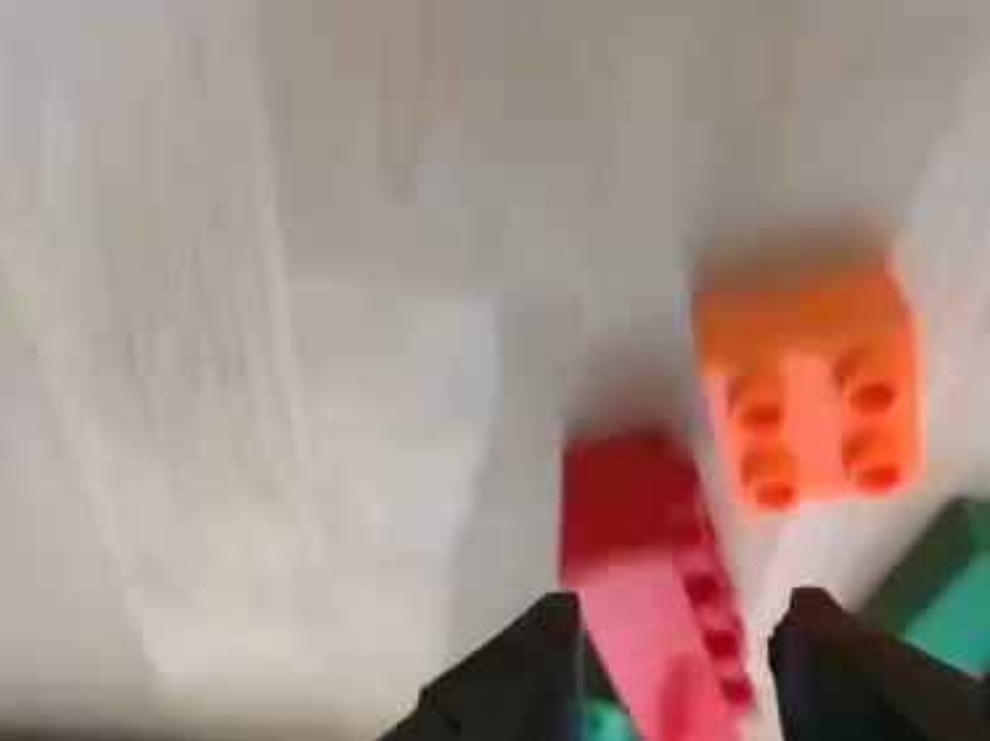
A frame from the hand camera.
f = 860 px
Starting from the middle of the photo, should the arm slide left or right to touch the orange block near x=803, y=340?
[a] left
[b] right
[b] right
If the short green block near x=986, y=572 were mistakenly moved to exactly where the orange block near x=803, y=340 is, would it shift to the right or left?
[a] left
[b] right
[a] left
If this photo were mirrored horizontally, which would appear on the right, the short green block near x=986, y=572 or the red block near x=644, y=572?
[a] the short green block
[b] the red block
[b] the red block
